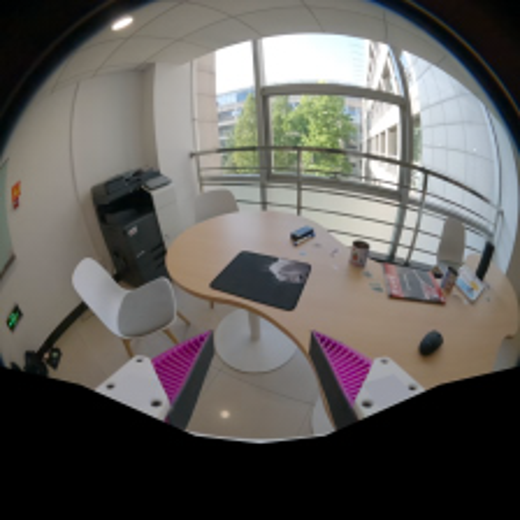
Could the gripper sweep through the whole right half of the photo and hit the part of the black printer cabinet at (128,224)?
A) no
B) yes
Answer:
A)
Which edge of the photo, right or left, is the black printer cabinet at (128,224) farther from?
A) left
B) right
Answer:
B)
